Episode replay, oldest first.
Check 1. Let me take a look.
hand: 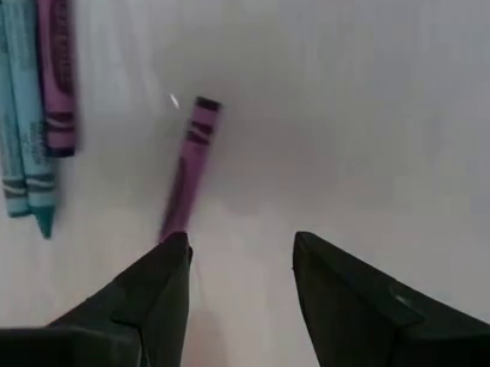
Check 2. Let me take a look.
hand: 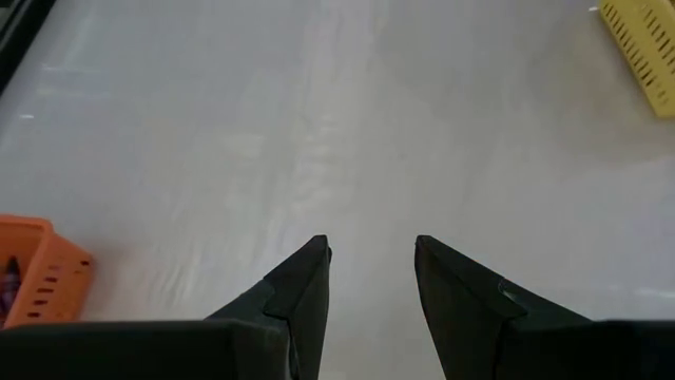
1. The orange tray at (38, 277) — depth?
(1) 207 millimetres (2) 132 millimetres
1
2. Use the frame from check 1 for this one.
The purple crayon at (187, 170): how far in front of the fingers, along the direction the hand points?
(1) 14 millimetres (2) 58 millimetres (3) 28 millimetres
3
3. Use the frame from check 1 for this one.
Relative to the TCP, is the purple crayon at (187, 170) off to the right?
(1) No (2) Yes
1
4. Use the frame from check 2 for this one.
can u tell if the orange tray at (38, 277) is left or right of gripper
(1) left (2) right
1
